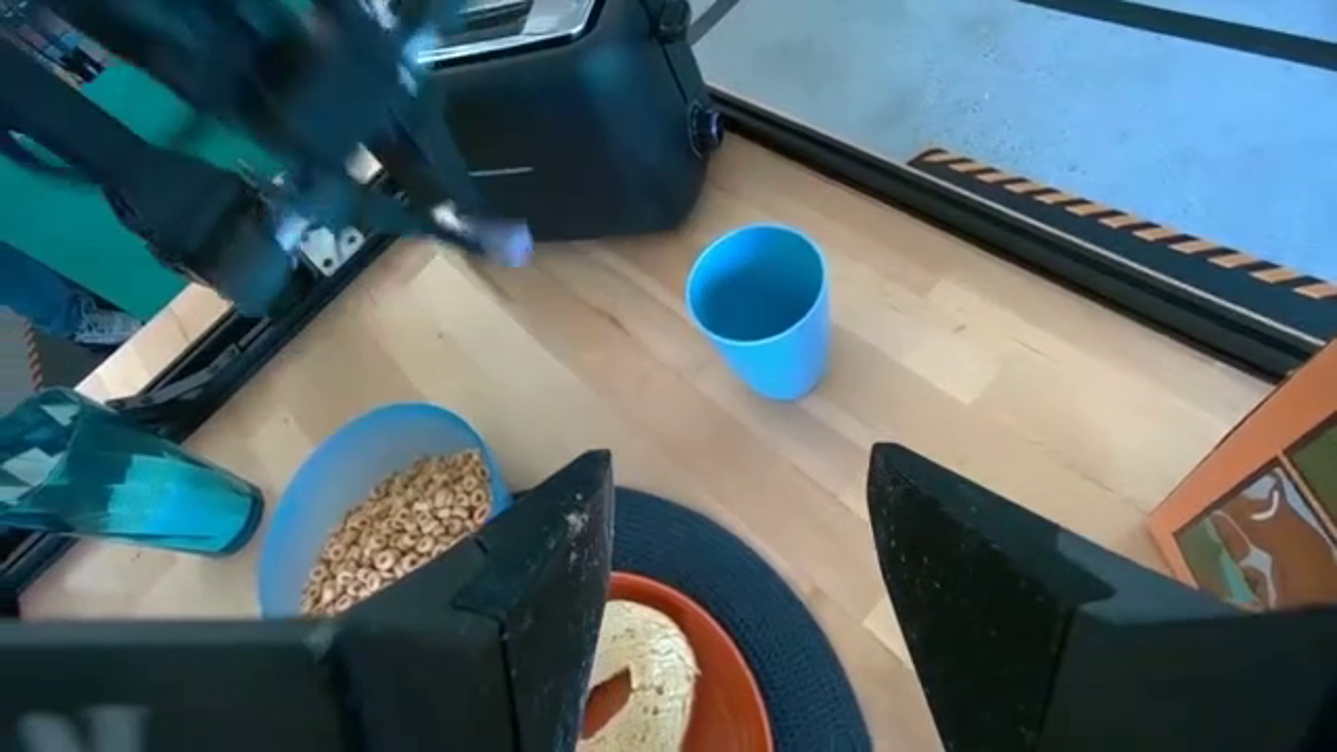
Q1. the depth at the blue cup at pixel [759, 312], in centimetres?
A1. I'd estimate 43.5 cm.

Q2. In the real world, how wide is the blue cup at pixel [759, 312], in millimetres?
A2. About 78 mm, judging by the image.

